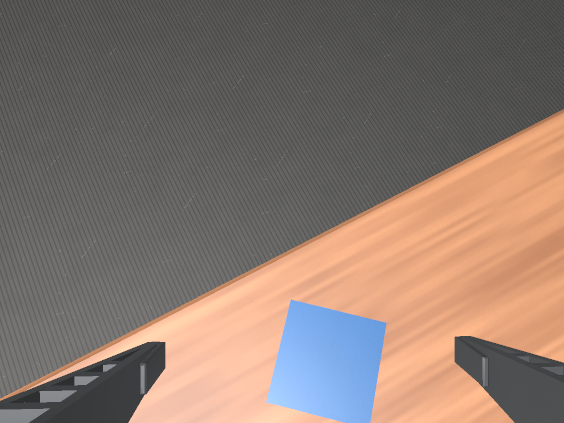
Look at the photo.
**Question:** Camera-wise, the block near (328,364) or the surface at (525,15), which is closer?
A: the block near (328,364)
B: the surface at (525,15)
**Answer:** A

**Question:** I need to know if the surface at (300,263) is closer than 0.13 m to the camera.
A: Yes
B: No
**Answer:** B

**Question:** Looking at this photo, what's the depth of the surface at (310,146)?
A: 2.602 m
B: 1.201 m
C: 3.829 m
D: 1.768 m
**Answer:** B

